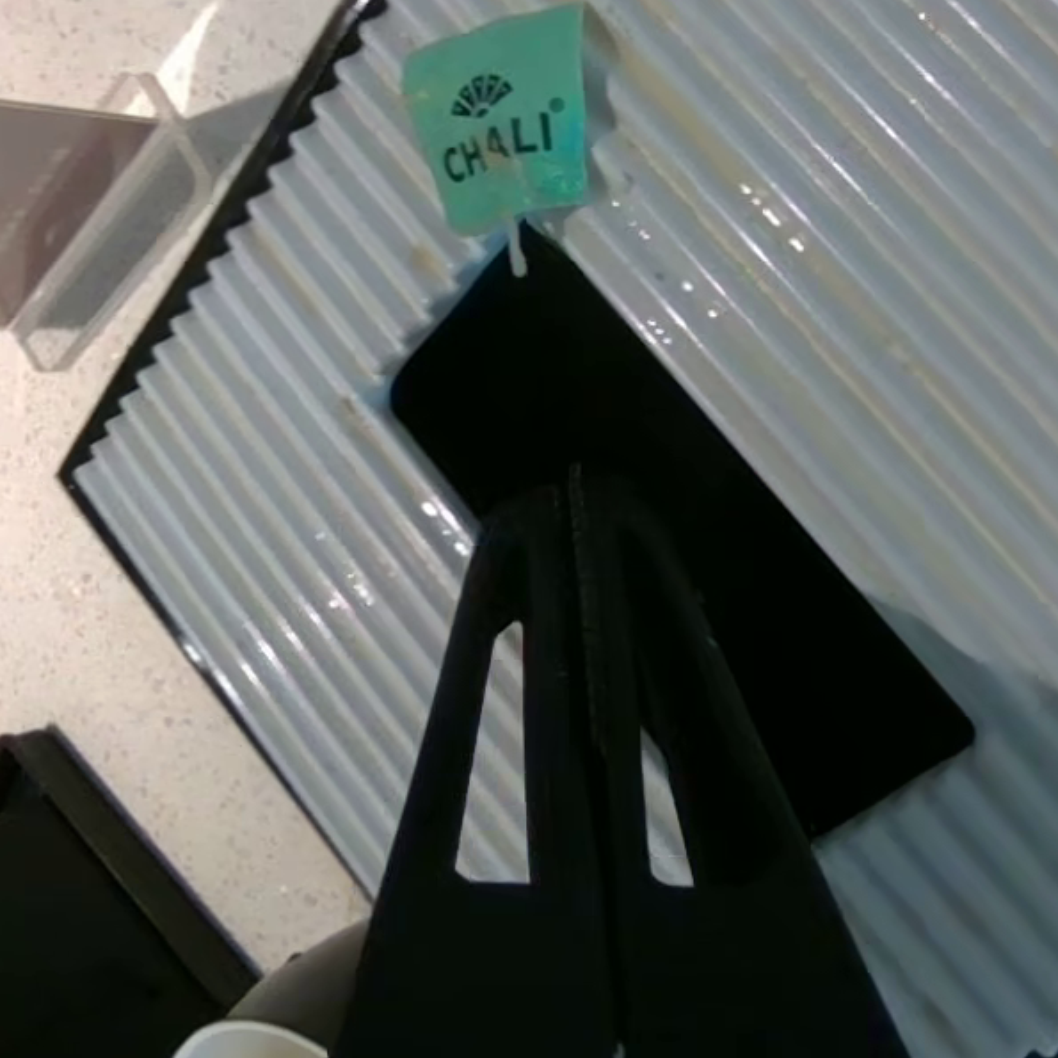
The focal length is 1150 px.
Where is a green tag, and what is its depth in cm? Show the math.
Position in the image: (498, 116)
Opposite edges: (488, 21), (551, 210)
Size in pixels = √((551 − 488)² + (210 − 21)²) = 199 px
Physical size ≈ 2.0 cm
Depth = focal length × physical size ÷ size in pixels = 1150 × 2.0 ÷ 199 = 11.6 cm
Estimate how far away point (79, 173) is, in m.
0.323
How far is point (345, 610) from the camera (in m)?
0.145
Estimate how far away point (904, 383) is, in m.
0.104
